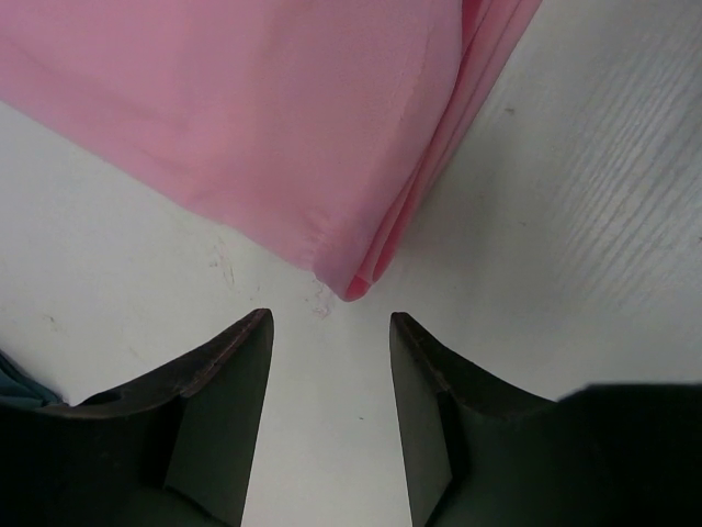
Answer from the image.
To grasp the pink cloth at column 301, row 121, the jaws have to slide left.
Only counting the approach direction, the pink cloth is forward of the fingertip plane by 0.07 m.
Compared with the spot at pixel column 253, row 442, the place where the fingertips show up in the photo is higher.
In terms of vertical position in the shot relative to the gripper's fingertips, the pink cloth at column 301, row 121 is further up.
